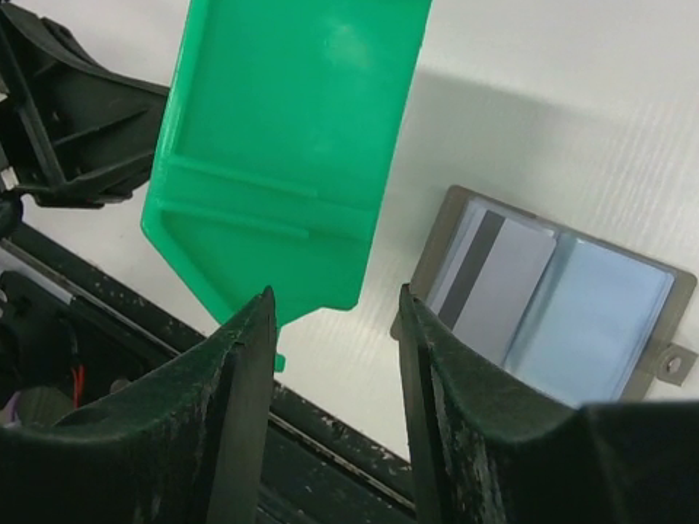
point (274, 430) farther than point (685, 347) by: 0.12 meters.
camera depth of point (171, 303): 0.48 meters.
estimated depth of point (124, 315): 0.51 meters.
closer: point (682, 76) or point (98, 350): Point (682, 76).
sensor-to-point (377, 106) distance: 0.19 meters.
